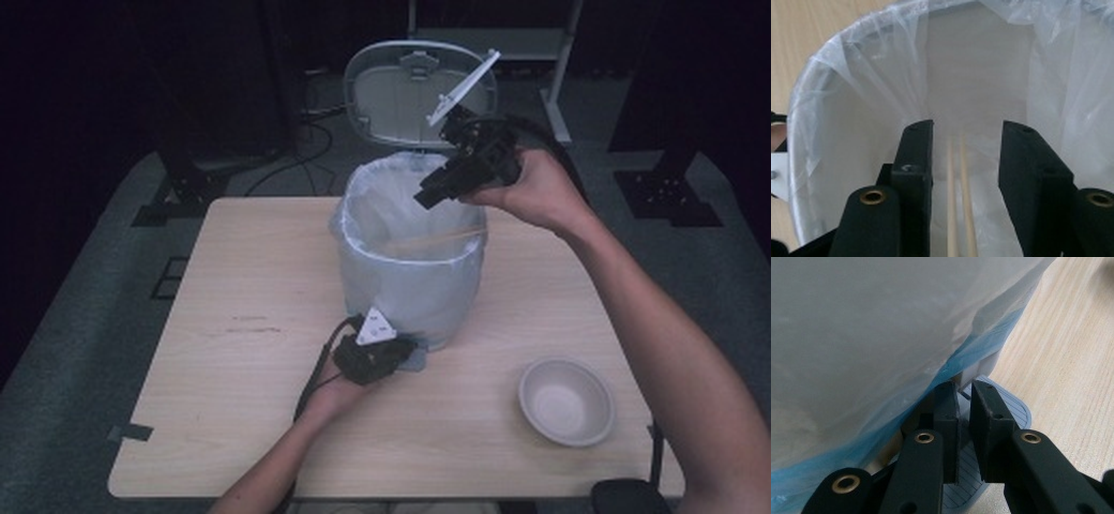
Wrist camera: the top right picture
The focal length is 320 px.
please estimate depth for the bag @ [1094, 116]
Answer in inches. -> Its depth is about 8.6 in.
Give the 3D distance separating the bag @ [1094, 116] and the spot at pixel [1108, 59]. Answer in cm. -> Approximately 4.1 cm.
